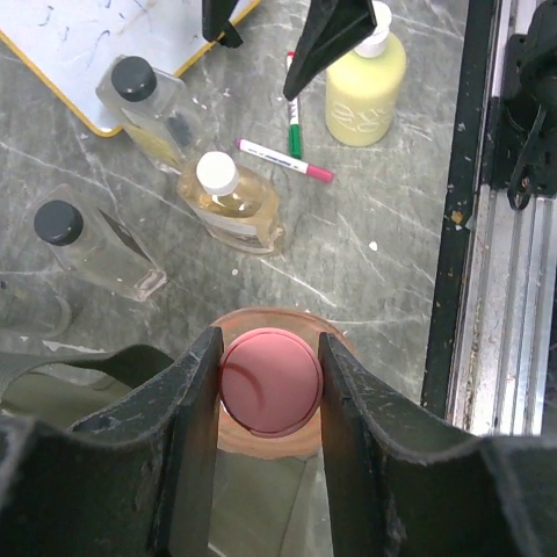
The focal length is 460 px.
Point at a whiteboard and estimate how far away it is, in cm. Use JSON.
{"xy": [67, 41], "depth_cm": 50.3}
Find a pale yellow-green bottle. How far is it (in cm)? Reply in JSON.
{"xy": [364, 80], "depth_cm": 42.3}
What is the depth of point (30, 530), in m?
0.035
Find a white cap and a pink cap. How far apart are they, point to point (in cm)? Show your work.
White cap: pixel (217, 174), depth ≈ 34.7 cm
Pink cap: pixel (272, 371), depth ≈ 12.3 cm
Offset in the image plane ≈ 11.5 cm
Depth offset = 34.7 - 12.3 = 22.4 cm
Total distance = √(offset in the image plane² + depth offset²) = √(11.5² + 22.4²) = 25.2 cm
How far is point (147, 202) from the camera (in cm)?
54.8
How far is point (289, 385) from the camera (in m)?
0.123
